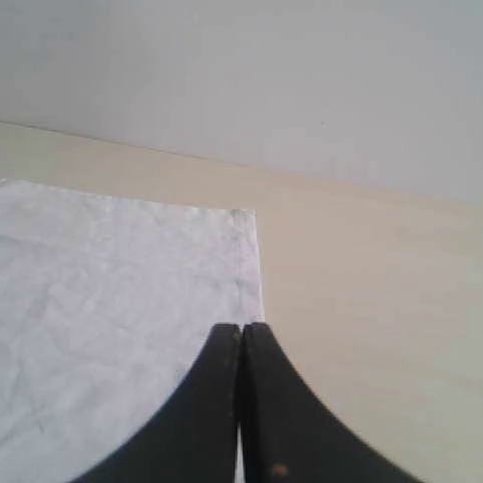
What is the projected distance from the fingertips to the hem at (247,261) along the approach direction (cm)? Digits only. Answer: 32.2
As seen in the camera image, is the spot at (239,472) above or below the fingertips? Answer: below
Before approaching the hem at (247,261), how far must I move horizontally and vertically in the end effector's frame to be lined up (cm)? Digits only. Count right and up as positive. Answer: [0.9, -12.4]
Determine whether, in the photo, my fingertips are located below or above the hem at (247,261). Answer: below
